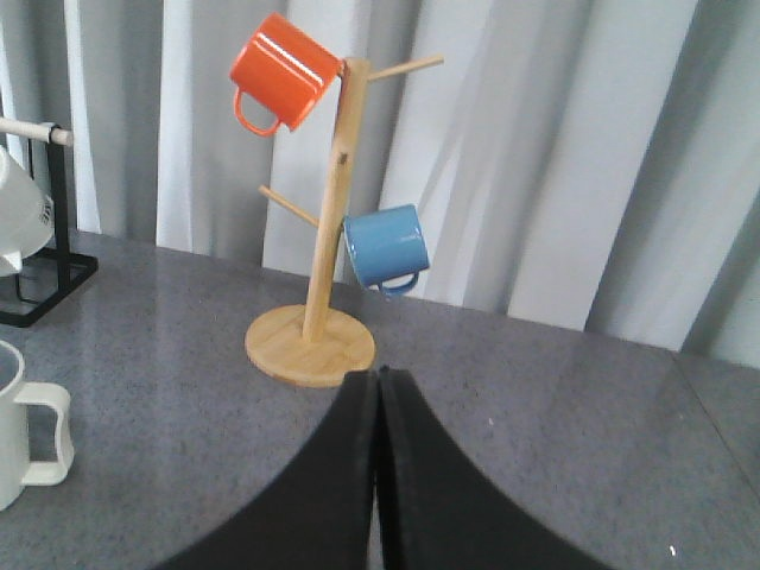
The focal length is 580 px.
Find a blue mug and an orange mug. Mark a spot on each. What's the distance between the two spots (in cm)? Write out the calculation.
Blue mug: pixel (386, 247), depth ≈ 51.8 cm
Orange mug: pixel (279, 74), depth ≈ 45.3 cm
Offset across the image ≈ 15.6 cm
Depth offset = 51.8 - 45.3 = 6.5 cm
Straight-line distance = √(offset across the image² + depth offset²) = √(15.6² + 6.5²) = 16.9 cm
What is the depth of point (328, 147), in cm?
66.3
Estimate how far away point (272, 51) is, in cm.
45.0
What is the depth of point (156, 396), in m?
0.495
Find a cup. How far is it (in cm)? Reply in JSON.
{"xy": [18, 422], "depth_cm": 36.2}
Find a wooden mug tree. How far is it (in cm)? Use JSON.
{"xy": [321, 238], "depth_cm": 53.4}
